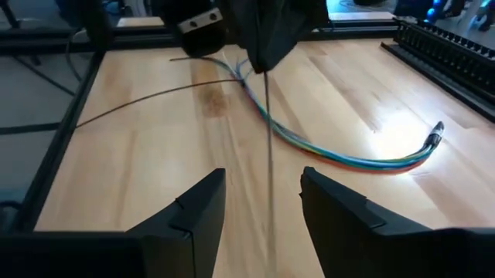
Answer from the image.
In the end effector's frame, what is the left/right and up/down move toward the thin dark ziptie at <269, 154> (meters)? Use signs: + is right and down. [0.017, 0.068]
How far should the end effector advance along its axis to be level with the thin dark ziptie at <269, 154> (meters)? 0.181
